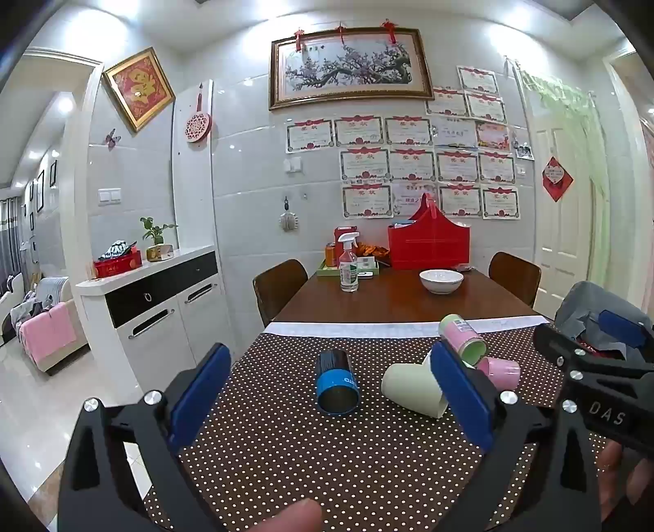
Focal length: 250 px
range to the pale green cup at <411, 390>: 33.3 centimeters
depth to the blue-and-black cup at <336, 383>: 35.8 centimeters
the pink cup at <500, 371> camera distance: 32.9 centimeters
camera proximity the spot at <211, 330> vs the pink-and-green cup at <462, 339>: the pink-and-green cup at <462, 339>
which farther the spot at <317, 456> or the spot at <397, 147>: the spot at <397, 147>
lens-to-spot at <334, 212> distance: 140.3 centimeters
